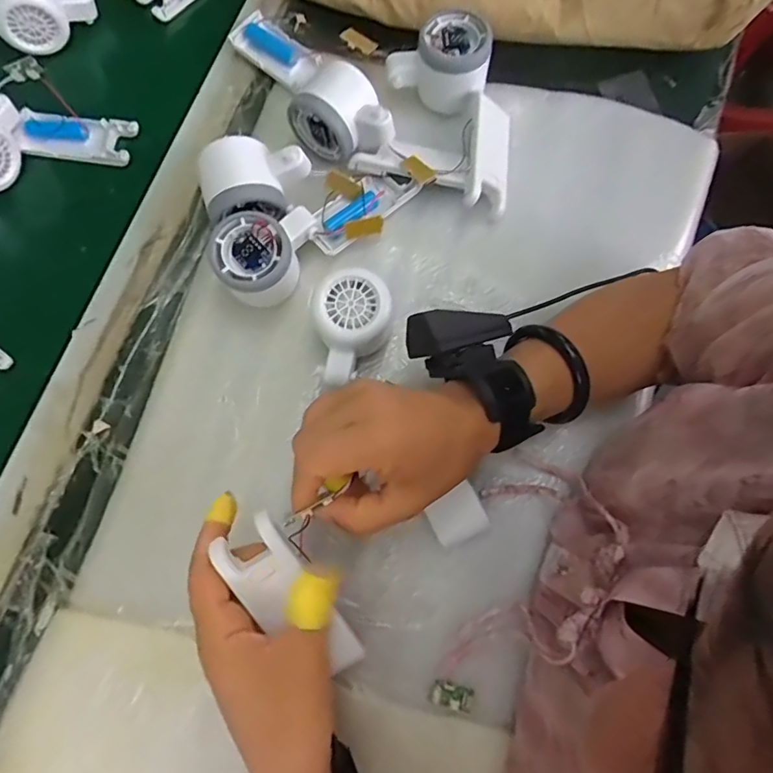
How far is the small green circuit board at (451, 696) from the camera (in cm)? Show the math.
Opposite edges: (430, 688), (471, 703)
Physical size ≈ 3.0 cm
Size in the image = sqrt((471 - 430)^2 + (703 - 688)^2) = 44 px
Focal length ≈ 510 px
Distance = focal length * physical size / size in the image = 510 * 3.0 / 44 = 34.8 cm
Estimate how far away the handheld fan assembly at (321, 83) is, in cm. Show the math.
Opposite edges: (254, 11), (354, 154)
Physical size ≈ 14.4 cm
Size in the image = sqrt((354 - 254)^2 + (154 - 11)^2) = 174 px
Distance = focal length * physical size / size in the image = 510 * 14.4 / 174 = 42.2 cm
